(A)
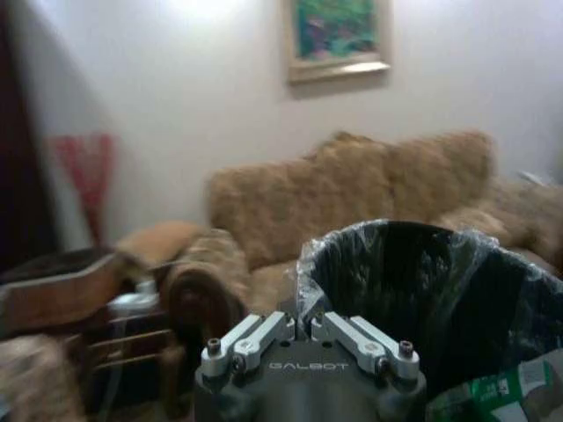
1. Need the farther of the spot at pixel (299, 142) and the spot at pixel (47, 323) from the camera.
The spot at pixel (299, 142).
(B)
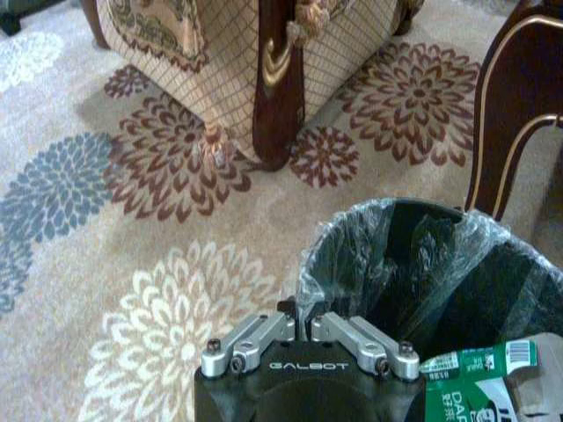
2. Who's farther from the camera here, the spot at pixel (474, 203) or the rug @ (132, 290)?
The rug @ (132, 290).
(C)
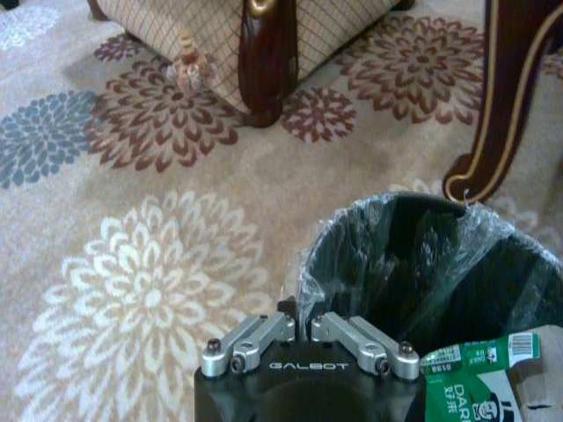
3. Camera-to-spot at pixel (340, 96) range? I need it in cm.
94 centimeters.
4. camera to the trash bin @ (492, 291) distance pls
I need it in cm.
27 centimeters.
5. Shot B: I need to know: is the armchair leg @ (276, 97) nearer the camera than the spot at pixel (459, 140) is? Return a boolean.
True
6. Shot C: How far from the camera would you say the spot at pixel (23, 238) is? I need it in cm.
68 centimeters.
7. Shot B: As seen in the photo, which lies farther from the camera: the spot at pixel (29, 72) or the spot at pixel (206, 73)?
The spot at pixel (29, 72).
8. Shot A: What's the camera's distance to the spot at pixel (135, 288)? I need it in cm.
166 centimeters.
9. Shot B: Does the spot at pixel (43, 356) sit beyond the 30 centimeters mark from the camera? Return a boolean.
True
